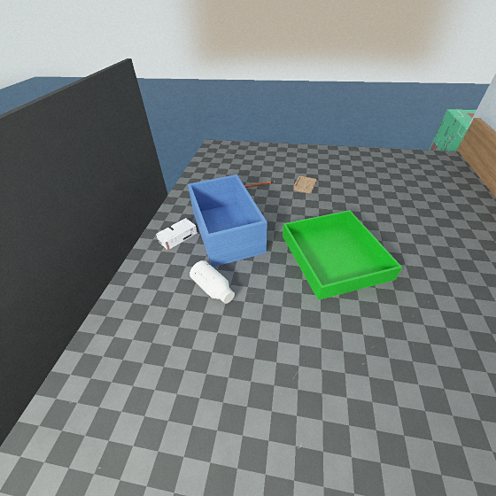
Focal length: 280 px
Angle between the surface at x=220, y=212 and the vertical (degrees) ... 89
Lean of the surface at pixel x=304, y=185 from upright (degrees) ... 86
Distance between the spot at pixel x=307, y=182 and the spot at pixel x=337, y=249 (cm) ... 32
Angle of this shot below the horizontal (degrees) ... 44
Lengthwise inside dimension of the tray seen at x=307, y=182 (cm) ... 7
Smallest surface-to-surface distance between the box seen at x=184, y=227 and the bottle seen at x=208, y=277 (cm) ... 14
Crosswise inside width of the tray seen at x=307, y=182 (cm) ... 5
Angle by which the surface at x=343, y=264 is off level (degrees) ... 0
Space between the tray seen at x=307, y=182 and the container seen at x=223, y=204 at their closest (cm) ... 20
